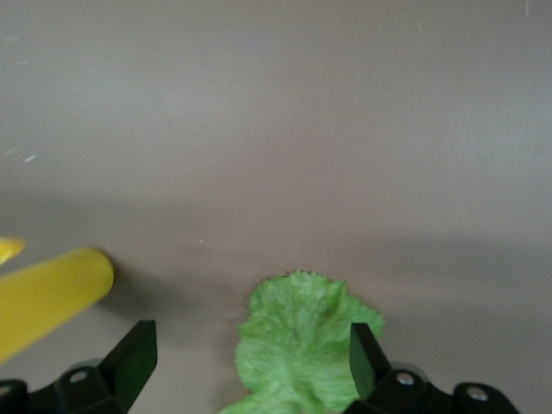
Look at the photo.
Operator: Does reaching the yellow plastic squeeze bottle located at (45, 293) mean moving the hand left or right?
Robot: left
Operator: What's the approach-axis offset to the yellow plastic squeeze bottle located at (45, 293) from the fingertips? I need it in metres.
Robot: approx. 0.050 m
